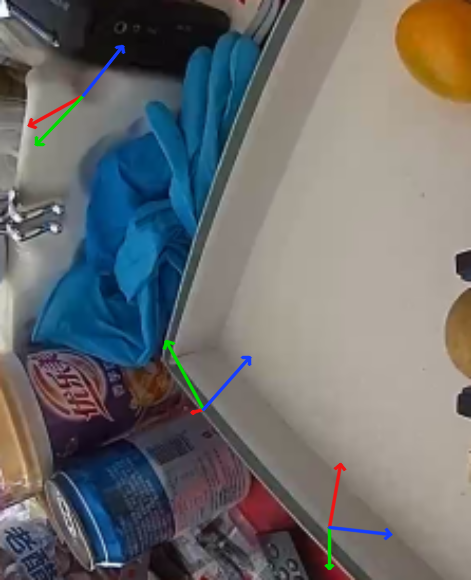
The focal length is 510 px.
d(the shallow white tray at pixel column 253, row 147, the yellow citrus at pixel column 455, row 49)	9.7 centimeters
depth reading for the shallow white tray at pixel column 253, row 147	20.6 centimeters
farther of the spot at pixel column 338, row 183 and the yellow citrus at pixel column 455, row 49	The spot at pixel column 338, row 183
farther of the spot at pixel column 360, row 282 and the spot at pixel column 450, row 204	The spot at pixel column 360, row 282
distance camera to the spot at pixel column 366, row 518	21.1 centimeters
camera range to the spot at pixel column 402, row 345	19.1 centimeters
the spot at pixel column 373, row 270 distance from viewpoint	19.6 centimeters
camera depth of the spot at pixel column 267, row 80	18.7 centimeters
